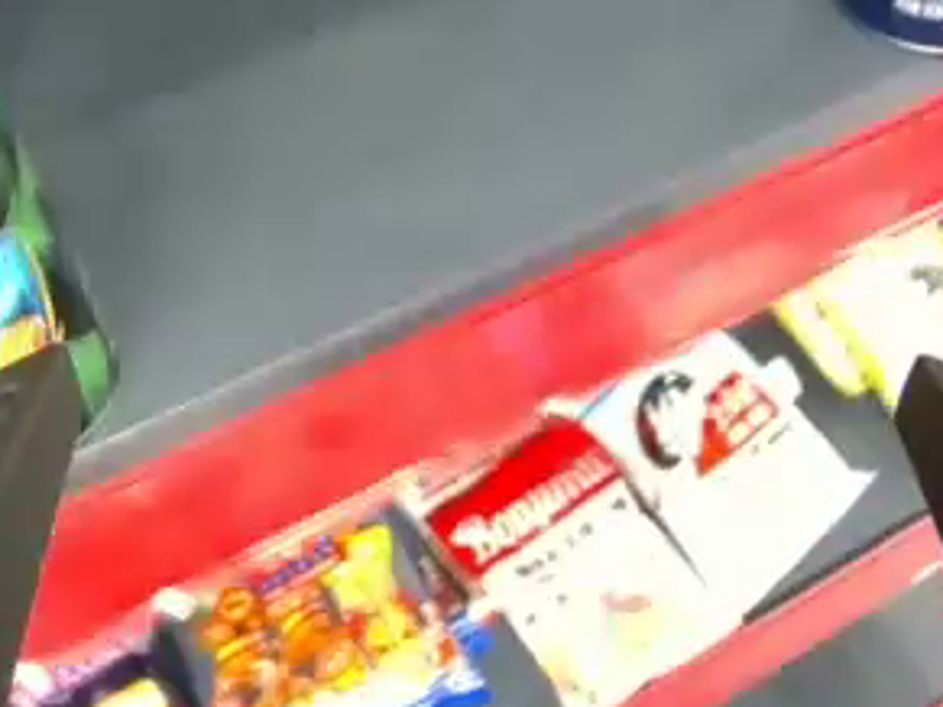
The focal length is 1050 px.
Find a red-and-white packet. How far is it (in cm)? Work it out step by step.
Location: (552, 536)
Endpoints: (511, 619), (649, 517)
Apparent size = √((649 - 511)² + (619 - 517)²) = 172 px
Actual size ≈ 11.1 cm
Distance from the camera = focal length × actual size / apparent size = 1050 × 11.1 / 172 = 67.8 cm
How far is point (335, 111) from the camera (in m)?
0.342
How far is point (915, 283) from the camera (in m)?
0.791
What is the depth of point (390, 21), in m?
0.371
